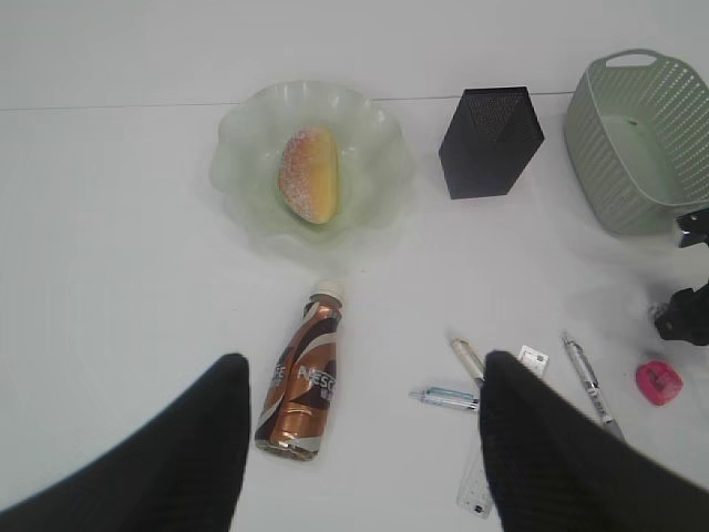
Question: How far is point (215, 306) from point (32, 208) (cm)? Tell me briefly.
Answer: approx 22.6 cm

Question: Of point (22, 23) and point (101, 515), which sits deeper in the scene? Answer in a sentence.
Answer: Point (22, 23) is farther.

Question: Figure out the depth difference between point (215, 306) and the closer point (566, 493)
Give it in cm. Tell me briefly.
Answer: Just about 48.1 cm.

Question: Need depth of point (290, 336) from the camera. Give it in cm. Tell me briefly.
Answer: 55.1 cm.

